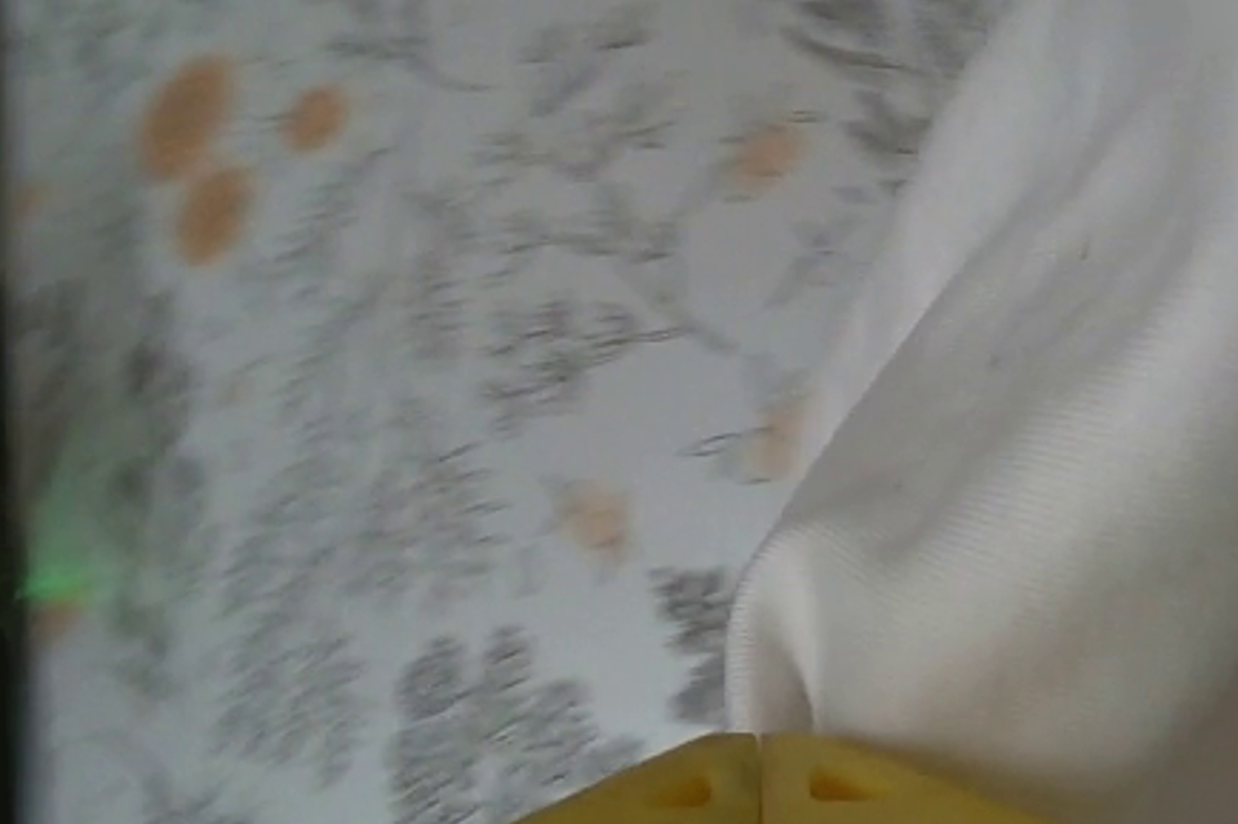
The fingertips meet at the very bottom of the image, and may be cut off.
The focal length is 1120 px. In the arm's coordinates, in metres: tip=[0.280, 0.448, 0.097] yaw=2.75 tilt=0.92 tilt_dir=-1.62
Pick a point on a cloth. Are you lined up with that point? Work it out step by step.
Cloth: pixel (1150, 300)
Spot straight below the gripper: (986, 808)
Gap right in the image: about 0.037 m
Gap up in the image: about 0.035 m
Image right, in the arm's axes = (cos(yaw), sin(yaw)) = (cos(2.75), sin(2.75)) = (-0.924, 0.382)
Image up, in the arm's axes = (-sin(yaw), cos(yaw)) = (-0.382, -0.924)
Move = gap right * image right + gap up * image up = 0.037 * (-0.924, 0.382) + 0.035 * (-0.382, -0.924) = (-0.048, -0.018) m
New position = tip + move = (0.280, 0.448) + (-0.048, -0.018) = (0.232, 0.430) m
Length of the move = sqrt((-0.048)^2 + (-0.018)^2) = 0.051 m
Lined up (within 0.02 m)? 0.051 >= 0.02, so no
